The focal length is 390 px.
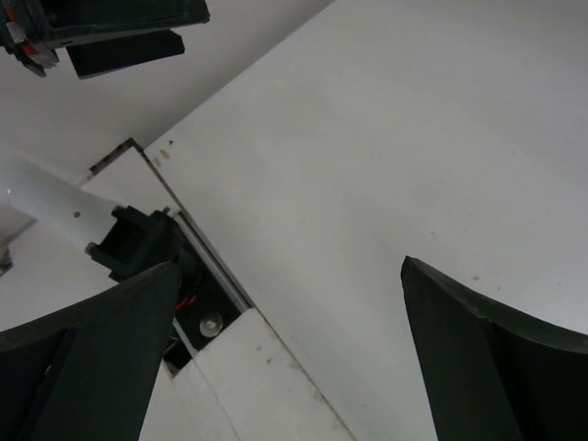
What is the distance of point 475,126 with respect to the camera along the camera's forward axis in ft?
1.659

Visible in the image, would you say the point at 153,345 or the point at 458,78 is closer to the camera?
the point at 153,345

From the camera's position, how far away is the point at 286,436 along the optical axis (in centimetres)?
40.2

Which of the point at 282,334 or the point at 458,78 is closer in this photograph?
the point at 282,334

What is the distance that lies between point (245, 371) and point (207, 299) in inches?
4.17

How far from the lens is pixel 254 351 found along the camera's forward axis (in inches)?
17.89

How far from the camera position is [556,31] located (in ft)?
1.766

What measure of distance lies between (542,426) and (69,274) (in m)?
0.661

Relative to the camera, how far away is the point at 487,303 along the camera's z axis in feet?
0.323

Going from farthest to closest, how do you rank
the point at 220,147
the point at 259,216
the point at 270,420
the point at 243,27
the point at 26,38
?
the point at 243,27
the point at 220,147
the point at 259,216
the point at 270,420
the point at 26,38

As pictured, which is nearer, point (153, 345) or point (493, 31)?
point (153, 345)

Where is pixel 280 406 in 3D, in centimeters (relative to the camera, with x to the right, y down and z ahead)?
(-1.5, 19.9, 41.8)

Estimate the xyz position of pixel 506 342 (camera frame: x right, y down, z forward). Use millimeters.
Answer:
(42, 24, 74)

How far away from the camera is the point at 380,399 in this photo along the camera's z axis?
392mm

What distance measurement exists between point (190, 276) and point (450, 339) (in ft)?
1.403

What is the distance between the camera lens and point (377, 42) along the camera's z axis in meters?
0.636

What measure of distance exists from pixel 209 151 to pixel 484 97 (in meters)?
0.417

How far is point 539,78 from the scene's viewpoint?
51.1cm

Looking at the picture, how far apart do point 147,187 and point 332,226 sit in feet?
1.061

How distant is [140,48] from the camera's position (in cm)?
28.0

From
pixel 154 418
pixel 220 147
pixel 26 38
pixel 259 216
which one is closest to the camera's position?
pixel 26 38

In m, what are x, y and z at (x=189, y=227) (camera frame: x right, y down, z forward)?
(-0.153, 0.011, 0.574)

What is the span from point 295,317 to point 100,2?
36.5 cm
